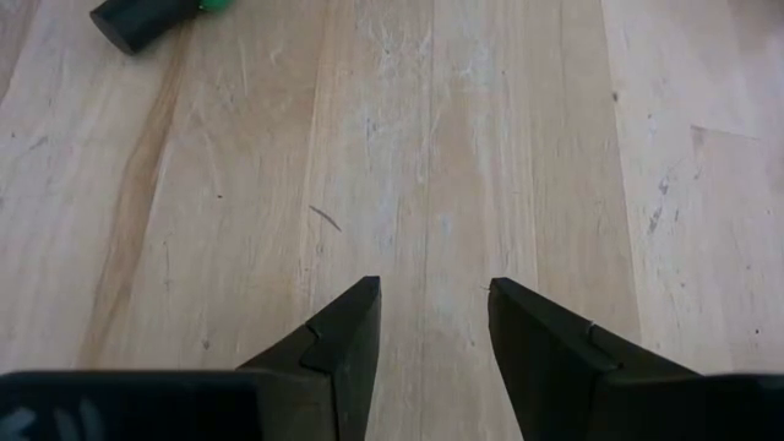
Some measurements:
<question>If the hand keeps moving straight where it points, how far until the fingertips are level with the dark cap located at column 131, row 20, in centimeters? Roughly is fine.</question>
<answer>5 cm.</answer>
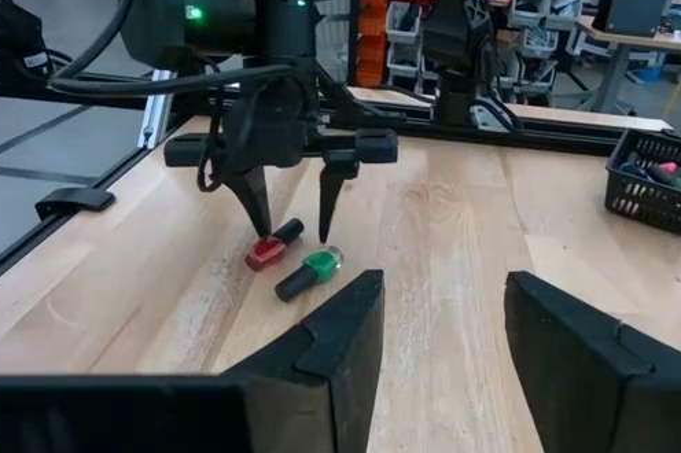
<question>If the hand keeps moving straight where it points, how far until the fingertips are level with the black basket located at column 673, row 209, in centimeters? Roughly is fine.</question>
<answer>32 cm.</answer>
